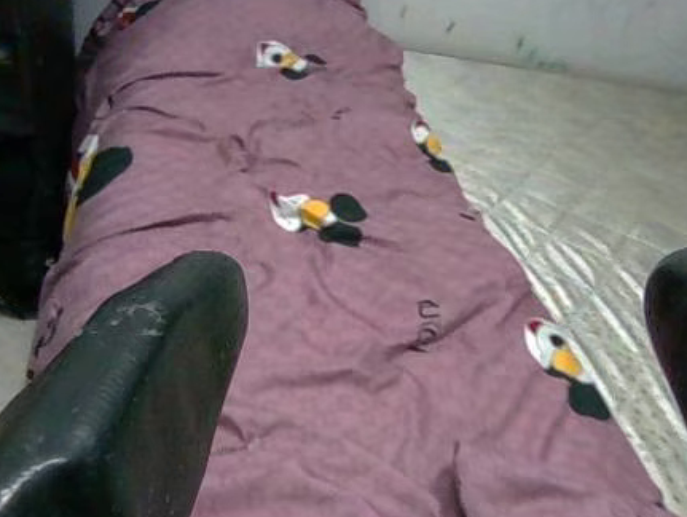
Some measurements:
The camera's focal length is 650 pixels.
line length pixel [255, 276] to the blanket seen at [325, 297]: 7.7 centimeters
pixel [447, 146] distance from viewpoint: 108.0 centimeters
